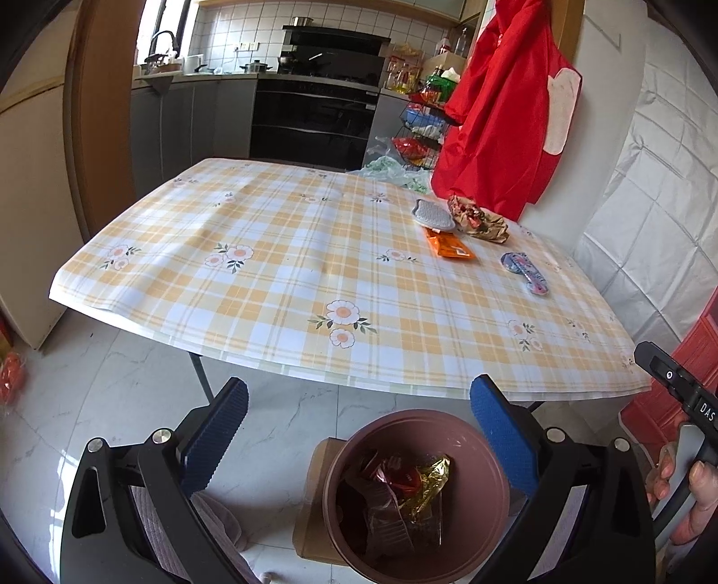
far object the spot at pixel [252, 177] vs the round pink plastic bin at [415, 499] = spot at pixel [252, 177]
camera distance difference the spot at pixel [282, 137] vs the spot at pixel [567, 145] (inches) = 49.4
the spot at pixel [301, 373] depth (from camera) (inches) = 10.3
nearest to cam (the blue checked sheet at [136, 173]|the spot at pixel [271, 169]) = not found
